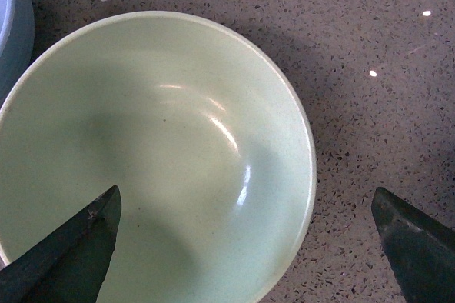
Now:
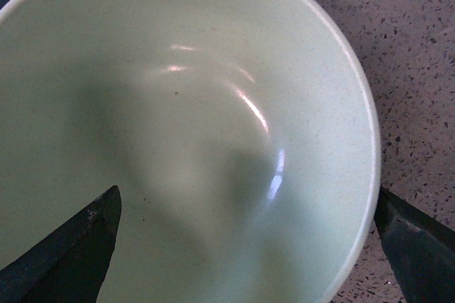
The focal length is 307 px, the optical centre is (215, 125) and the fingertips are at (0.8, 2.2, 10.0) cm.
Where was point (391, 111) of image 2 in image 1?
[341, 131]
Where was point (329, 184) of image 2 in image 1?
[284, 191]
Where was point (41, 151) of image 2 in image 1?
[54, 170]
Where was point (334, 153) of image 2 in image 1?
[287, 166]
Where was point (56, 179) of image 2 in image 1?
[67, 193]
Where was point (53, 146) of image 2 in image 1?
[64, 166]
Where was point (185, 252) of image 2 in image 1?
[174, 252]
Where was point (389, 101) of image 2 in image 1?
[339, 123]
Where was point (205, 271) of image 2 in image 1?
[190, 266]
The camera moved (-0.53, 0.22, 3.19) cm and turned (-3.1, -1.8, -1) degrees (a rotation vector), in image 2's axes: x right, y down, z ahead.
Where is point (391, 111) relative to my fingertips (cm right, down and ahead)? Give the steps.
Match in image 1: (341, 131)
Lens distortion: small
With the camera's turn undone = (341, 131) rotated by (3.1, 1.8, 1) degrees = (352, 117)
Disparity in x = 352 - 391 = -39 px
Pixels from centre = 352 - 215 = 137 px
Depth = (focal length · move right - pixels from centre · move ahead) / disparity = (307 · (-0.53) - 137 · 3.19) / (-39) = (-162.71 - 437.03) / (-39) = -599.74 / (-39) = 15.4 cm
Right of the camera = (x - centre x) · depth / focal length = (391 - 215) · 15.4 / 307 = 8.8 cm
Down from the camera = (y - centre y) · depth / focal length = (111 - 125) · 15.4 / 307 = -0.7 cm
Offset = (right, down, depth) - fingertips = (8.8, -0.7, 15.4) - (0.8, 2.2, 10.0) = (8.0, -2.9, 5.4) cm
Between the fingers? no
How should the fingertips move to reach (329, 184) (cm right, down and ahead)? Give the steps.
Match in image 1: (284, 191)
Lens distortion: small
With the camera's turn undone = (284, 191) rotated by (3.1, 1.8, 1) degrees = (292, 176)
Disparity in x = 292 - 329 = -37 px
Pixels from centre = 292 - 215 = 77 px
Depth = (focal length · move right - pixels from centre · move ahead) / disparity = (307 · (-0.53) - 77 · 3.19) / (-37) = (-162.71 - 245.63) / (-37) = -408.34 / (-37) = 11.0 cm
Right of the camera = (x - centre x) · depth / focal length = (329 - 215) · 11.0 / 307 = 4.1 cm
Down from the camera = (y - centre y) · depth / focal length = (184 - 125) · 11.0 / 307 = 2.1 cm
Offset = (right, down, depth) - fingertips = (4.1, 2.1, 11.0) - (0.8, 2.2, 10.0) = (3.3, -0.1, 1.0) cm
Between the fingers? maybe
